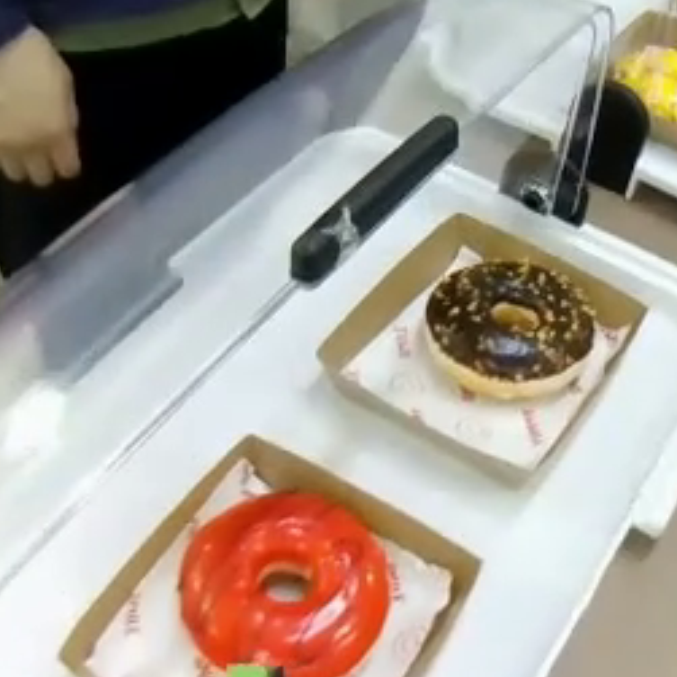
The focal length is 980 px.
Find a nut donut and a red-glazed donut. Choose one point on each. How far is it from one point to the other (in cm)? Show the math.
Nut donut: pixel (513, 325), depth ≈ 53.1 cm
Red-glazed donut: pixel (289, 532), depth ≈ 41.6 cm
Difference across the image ≈ 13.9 cm
Depth difference = 53.1 - 41.6 = 11.5 cm
Total distance = √(difference across the image² + depth difference²) = √(13.9² + 11.5²) = 18.0 cm
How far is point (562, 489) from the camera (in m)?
0.496
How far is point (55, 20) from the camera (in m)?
0.697
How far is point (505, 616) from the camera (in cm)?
44.5
